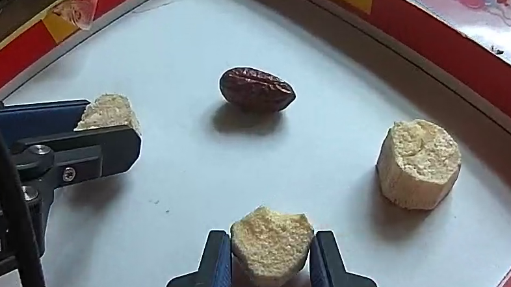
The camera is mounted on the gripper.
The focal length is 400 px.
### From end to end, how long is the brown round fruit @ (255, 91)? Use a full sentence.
The estimate for the length of the brown round fruit @ (255, 91) is 32 mm.

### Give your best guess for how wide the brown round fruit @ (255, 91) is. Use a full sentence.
The breadth of the brown round fruit @ (255, 91) is about 17 mm.

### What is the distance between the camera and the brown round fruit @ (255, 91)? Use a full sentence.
From the viewpoint of this photo, the brown round fruit @ (255, 91) is 162 mm away.

